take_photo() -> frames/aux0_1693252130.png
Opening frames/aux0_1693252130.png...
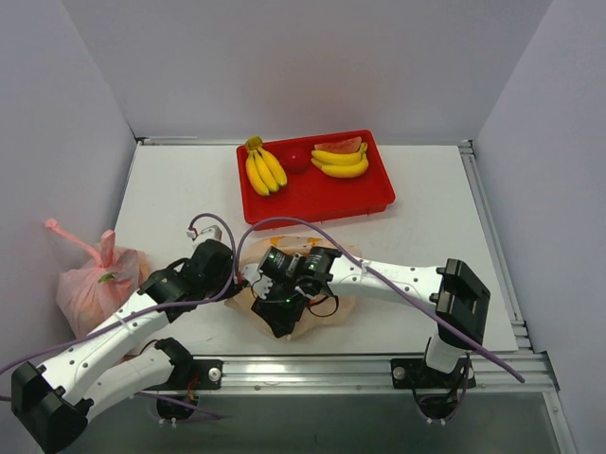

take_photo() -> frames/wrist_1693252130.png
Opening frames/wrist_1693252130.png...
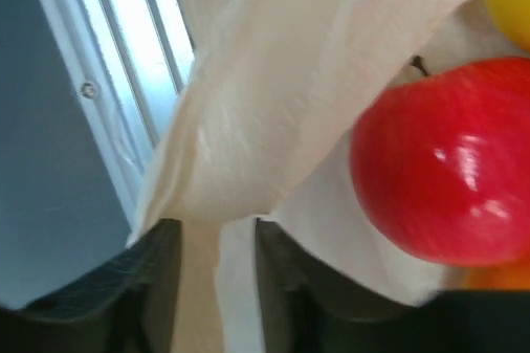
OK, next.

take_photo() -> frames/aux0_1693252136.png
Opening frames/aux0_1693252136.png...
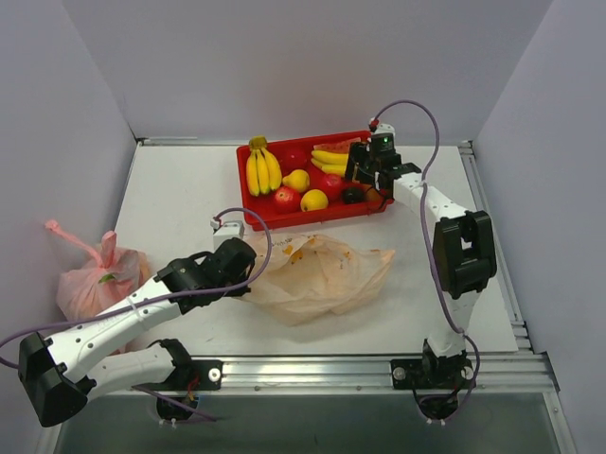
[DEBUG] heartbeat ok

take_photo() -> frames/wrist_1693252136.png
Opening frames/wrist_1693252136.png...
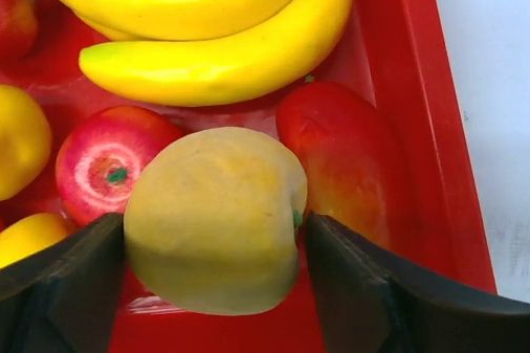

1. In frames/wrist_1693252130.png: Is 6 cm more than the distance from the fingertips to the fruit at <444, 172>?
no
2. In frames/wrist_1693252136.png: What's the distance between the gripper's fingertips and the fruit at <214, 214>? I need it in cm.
roughly 3.0 cm
